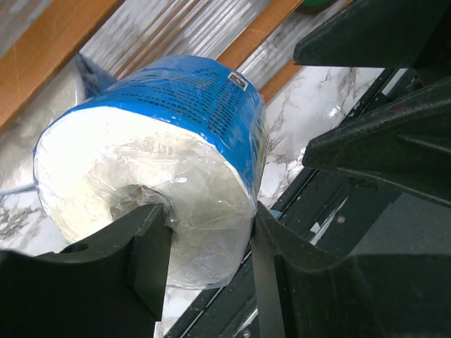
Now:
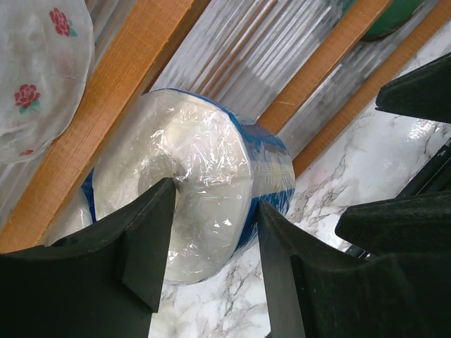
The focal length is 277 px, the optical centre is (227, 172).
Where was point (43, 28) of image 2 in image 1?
out of view
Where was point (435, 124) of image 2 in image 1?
[348, 89]
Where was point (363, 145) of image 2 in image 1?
[298, 102]
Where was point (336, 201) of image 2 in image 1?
[275, 150]
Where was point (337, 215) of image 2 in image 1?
[275, 163]
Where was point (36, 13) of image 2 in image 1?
out of view
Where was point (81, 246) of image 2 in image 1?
on the gripper
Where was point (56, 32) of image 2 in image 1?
out of view
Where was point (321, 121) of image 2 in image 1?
[264, 80]
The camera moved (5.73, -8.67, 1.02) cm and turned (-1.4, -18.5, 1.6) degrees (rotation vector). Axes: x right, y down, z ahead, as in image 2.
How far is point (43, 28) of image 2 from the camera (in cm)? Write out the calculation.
In image 1: out of view, so can't triangulate
Depth ≈ 9.8 cm
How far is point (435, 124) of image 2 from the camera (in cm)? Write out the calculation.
In image 1: (348, 89)
Lens distortion: small
With the camera's turn undone = (348, 89) rotated by (1.4, 18.5, -1.6) degrees = (476, 55)
Parallax in y = 55 - 124 = -69 px
Pixels from centre = 55 - 172 = -117 px
Depth = (focal length × move down - pixels from centre × move ahead) / parallax = (277 × (-8.67) - (-117) × 1.02) / (-69) = (-2401.59 - (-119.34)) / (-69) = -2282.25 / (-69) = 33.1 cm
